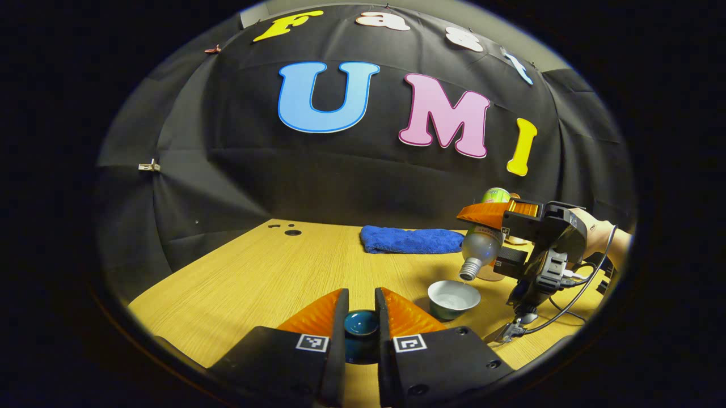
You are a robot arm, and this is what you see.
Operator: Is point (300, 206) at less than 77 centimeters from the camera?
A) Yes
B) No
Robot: A)
